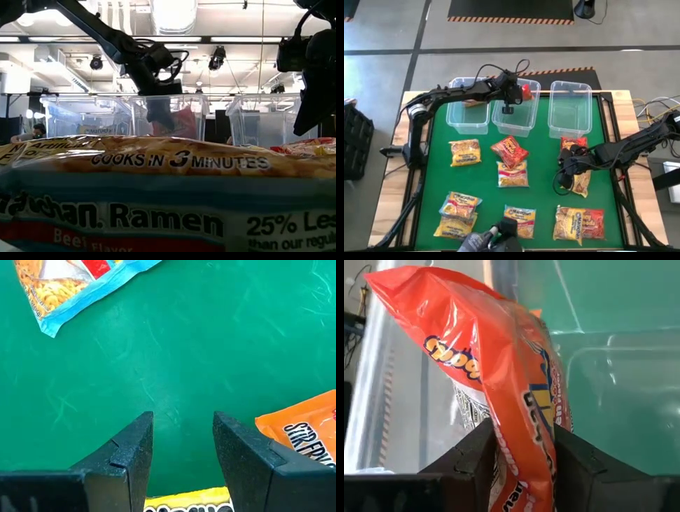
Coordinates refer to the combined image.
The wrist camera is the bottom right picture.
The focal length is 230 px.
### How far does the red-orange crinkly ramen packet at (502, 379) lie from the point of view of this shot? Say it as you would aloud.
seven centimetres

### the depth at point (403, 291)? Say it as you would aloud.
nine centimetres

### what depth is point (548, 492) at
Say it as you would aloud.
eight centimetres

### Let me know the depth of point (563, 309). Say it as you would aloud.
twenty-two centimetres

### Is point (620, 444) or point (426, 275) the nearer one?
point (426, 275)

### Order point (506, 342) and point (353, 356) by distance to the camera: which is closest?
point (506, 342)

### dist the red-orange crinkly ramen packet at (502, 379) to point (620, 444)? Say it as you would aloud.
fifteen centimetres

